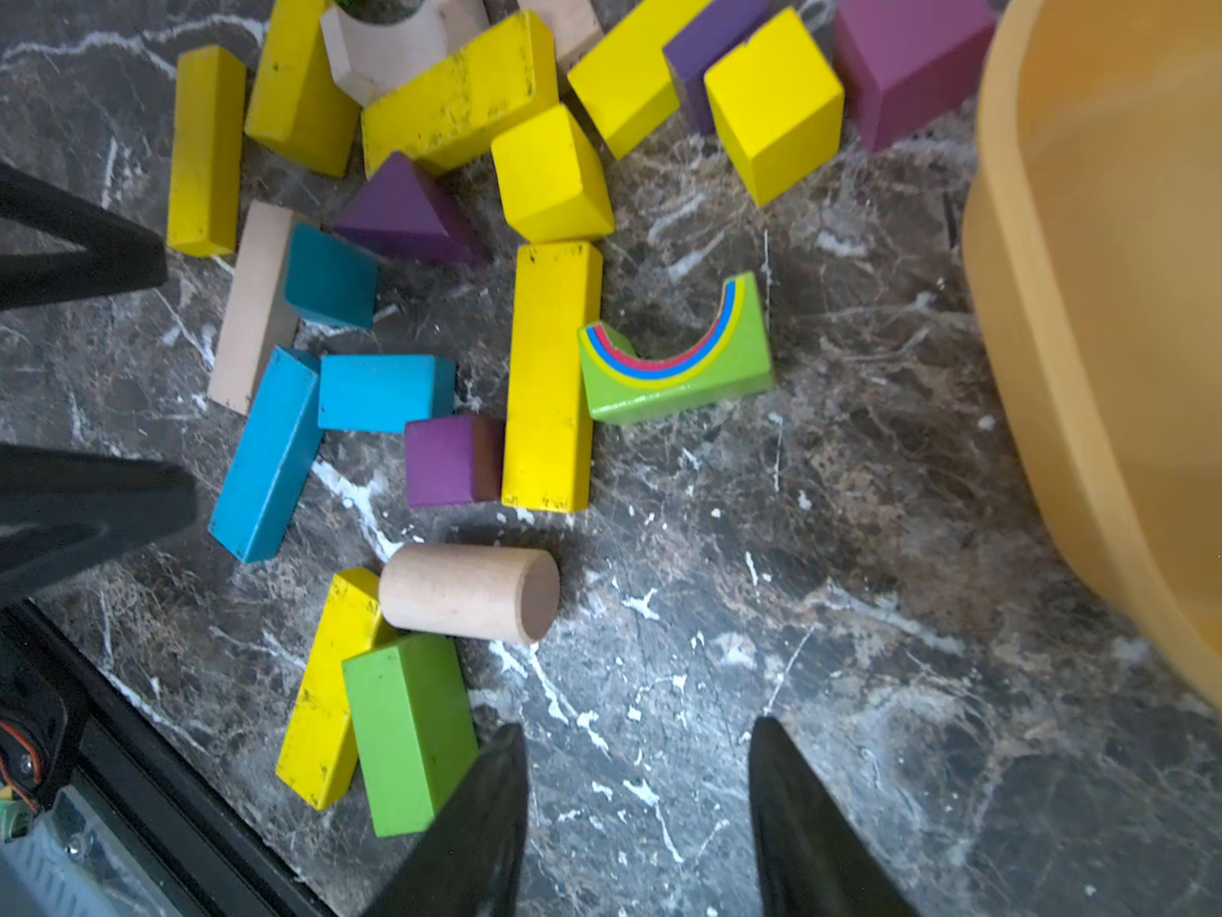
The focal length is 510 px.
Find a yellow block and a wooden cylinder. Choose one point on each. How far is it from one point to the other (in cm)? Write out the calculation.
Yellow block: pixel (443, 119), depth: about 19.6 cm
Wooden cylinder: pixel (458, 590), depth: about 17.7 cm
Offset across the image: about 16.3 cm
Depth offset = 19.6 - 17.7 = 1.9 cm
Total distance = sqrt(offset across the image^2 + depth offset^2) = sqrt(16.3^2 + 1.9^2) = 16.4 cm
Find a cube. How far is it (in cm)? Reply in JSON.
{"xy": [774, 87], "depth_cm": 14.8}
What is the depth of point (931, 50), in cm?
13.5
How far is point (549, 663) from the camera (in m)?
0.20
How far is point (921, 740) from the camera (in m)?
0.16
